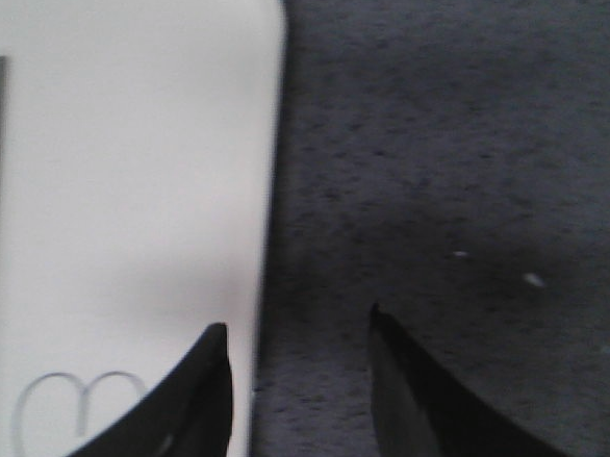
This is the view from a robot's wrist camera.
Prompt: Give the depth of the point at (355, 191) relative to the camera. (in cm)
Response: About 20.0 cm

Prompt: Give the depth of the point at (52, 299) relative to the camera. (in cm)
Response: About 19.2 cm

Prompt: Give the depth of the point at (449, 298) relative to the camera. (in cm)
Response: About 20.0 cm

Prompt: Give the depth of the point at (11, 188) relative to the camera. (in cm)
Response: About 19.2 cm

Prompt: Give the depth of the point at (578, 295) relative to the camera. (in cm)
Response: About 20.3 cm

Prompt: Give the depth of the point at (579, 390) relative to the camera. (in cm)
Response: About 20.2 cm

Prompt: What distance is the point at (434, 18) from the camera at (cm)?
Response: About 20.3 cm

